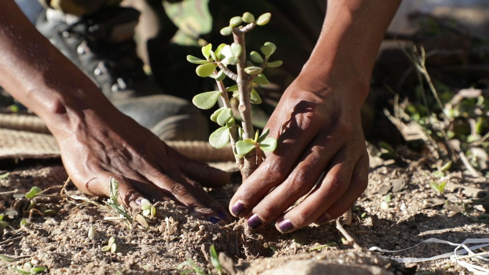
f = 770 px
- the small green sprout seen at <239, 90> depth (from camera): 709 millimetres
